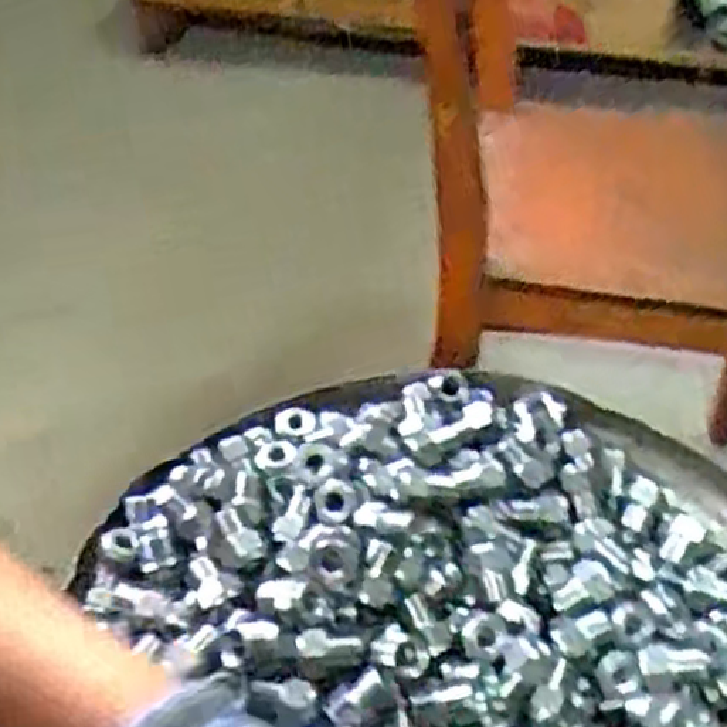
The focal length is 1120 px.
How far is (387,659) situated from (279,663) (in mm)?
48

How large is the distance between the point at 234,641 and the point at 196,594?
45 mm

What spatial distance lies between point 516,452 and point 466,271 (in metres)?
0.455

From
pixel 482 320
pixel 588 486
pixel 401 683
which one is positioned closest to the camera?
pixel 401 683

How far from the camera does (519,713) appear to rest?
50.9 cm

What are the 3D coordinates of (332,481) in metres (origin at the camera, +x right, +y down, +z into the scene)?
(-0.015, 0.058, 0.548)

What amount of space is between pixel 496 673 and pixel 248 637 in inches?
4.52

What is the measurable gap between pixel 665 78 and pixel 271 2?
78.0cm

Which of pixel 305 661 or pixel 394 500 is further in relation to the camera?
pixel 394 500

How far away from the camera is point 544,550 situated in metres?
0.570

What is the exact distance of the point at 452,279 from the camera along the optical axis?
1024 mm

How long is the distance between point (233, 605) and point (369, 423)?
0.148 meters

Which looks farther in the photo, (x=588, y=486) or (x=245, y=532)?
(x=588, y=486)

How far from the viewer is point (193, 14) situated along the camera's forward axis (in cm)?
233.7

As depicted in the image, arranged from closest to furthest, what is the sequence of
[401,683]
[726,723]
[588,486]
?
[401,683], [726,723], [588,486]

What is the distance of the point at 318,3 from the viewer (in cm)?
221.6

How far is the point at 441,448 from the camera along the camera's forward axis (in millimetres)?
585

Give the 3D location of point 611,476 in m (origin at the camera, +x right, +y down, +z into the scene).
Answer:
(0.132, 0.061, 0.598)

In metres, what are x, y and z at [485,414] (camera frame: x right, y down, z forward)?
(0.068, 0.029, 0.629)

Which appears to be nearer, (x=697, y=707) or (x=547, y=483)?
(x=697, y=707)

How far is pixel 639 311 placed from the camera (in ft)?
3.383

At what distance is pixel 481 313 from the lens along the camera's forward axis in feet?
3.491

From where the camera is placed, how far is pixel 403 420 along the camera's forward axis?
0.623 metres
